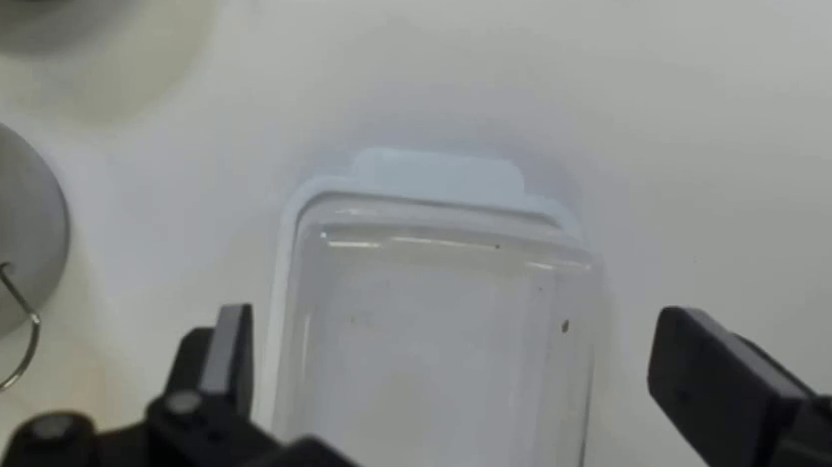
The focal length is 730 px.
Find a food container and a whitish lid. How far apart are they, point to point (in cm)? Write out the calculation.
Food container: pixel (411, 288), depth ~ 27.5 cm
Whitish lid: pixel (436, 172), depth ~ 27.3 cm
Offset in the image plane ~ 4.5 cm
Depth offset = 27.5 - 27.3 = 0.2 cm
Straight-line distance = sqrt(offset in the image plane**2 + depth offset**2) = sqrt(4.5**2 + 0.2**2) = 4.5 cm
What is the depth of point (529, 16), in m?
0.267
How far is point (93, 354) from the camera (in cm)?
28.9
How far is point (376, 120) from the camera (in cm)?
27.5
